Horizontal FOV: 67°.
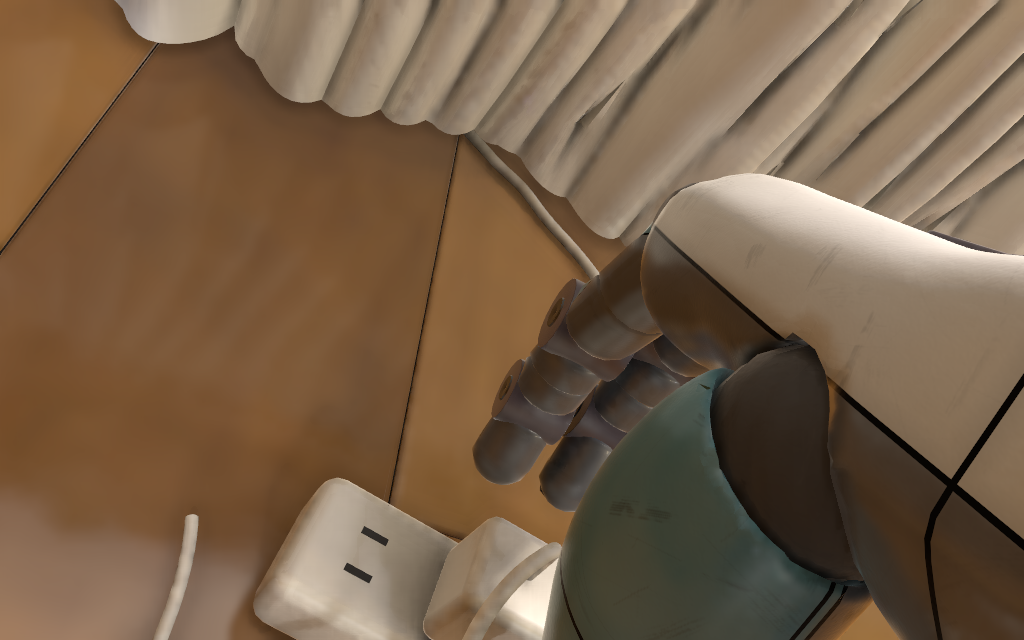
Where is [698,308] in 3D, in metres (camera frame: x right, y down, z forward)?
(0.030, -0.002, 0.126)

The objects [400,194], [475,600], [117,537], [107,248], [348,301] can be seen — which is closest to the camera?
[475,600]

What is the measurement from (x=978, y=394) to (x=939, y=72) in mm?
320

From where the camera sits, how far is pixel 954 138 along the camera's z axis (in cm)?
35.2

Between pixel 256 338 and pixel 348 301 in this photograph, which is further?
pixel 348 301

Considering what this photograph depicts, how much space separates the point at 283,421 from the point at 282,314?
0.04 metres

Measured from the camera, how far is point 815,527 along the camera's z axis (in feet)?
0.29

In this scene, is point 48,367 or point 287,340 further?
point 287,340

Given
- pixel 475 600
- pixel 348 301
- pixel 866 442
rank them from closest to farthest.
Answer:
pixel 866 442
pixel 475 600
pixel 348 301

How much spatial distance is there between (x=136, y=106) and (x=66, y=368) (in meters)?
0.12

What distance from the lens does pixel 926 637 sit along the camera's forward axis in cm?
7.6

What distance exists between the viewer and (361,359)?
11.38 inches

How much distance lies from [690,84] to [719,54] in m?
0.02

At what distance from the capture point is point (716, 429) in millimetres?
99

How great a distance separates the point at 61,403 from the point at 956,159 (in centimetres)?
37.2

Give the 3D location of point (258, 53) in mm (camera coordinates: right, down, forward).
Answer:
(-109, -115, 333)

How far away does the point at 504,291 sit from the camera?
352mm

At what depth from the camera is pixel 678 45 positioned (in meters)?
0.35

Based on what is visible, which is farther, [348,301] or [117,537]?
[348,301]

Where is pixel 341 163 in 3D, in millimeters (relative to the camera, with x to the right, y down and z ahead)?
(-76, -70, 347)

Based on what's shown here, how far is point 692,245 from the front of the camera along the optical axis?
0.437 feet

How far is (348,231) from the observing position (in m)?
0.32
